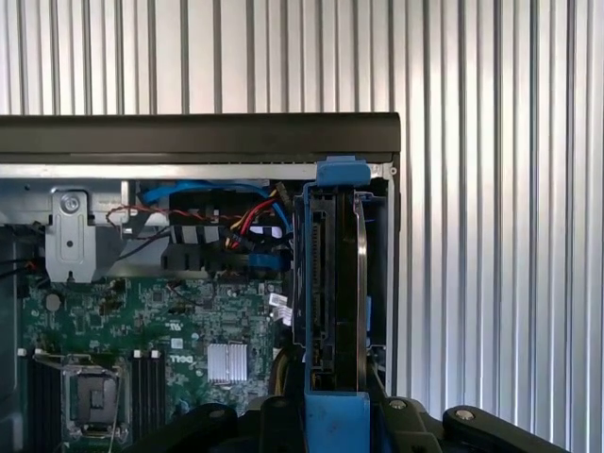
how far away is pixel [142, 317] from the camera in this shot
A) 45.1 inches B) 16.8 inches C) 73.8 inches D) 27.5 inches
B
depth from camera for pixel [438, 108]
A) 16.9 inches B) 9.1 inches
A
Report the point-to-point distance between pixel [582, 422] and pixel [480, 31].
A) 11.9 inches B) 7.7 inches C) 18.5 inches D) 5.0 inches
C
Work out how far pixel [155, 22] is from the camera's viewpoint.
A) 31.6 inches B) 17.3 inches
B
